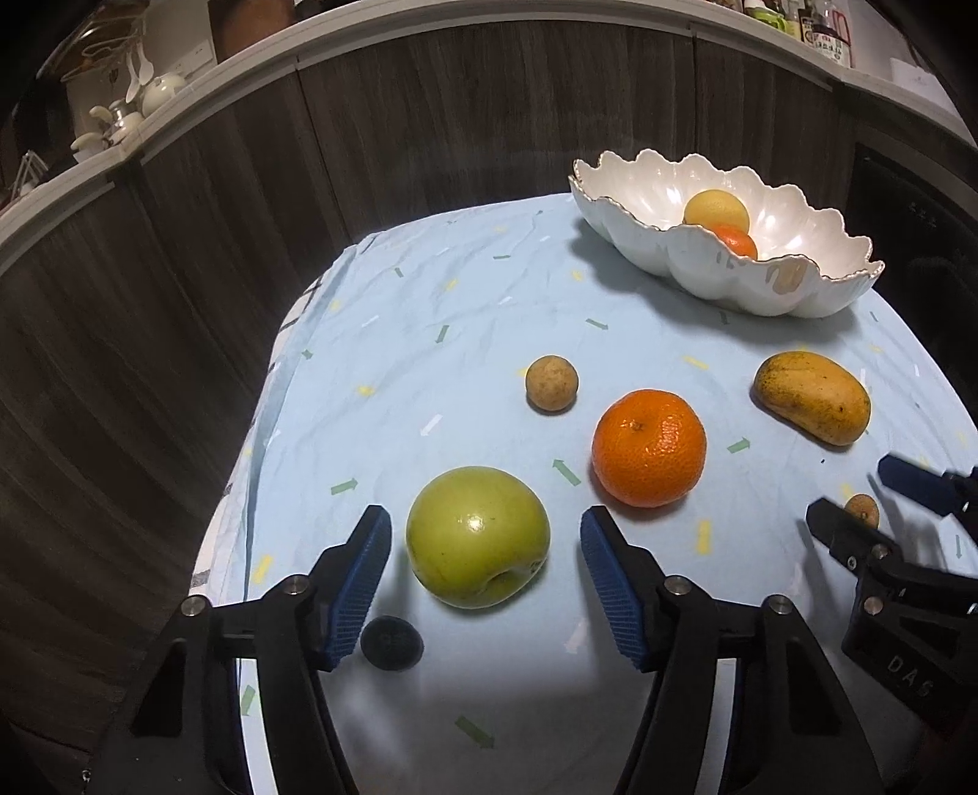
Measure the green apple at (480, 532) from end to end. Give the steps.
True size ~ 4.6 cm
Edge pixels: (415, 576), (536, 495)
Size in the image = sqrt((536 - 415)**2 + (576 - 495)**2) = 146 px
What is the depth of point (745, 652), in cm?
5.5
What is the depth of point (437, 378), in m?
0.21
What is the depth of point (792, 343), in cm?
19.0
